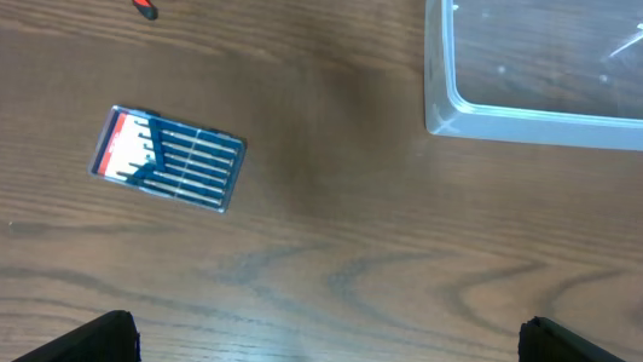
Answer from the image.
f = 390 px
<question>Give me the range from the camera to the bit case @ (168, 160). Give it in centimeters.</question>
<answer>The bit case @ (168, 160) sits about 37.3 cm away.</answer>
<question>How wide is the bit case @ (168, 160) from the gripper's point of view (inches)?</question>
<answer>Just about 2.9 in.</answer>
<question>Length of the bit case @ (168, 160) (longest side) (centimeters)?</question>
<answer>13.6 cm.</answer>
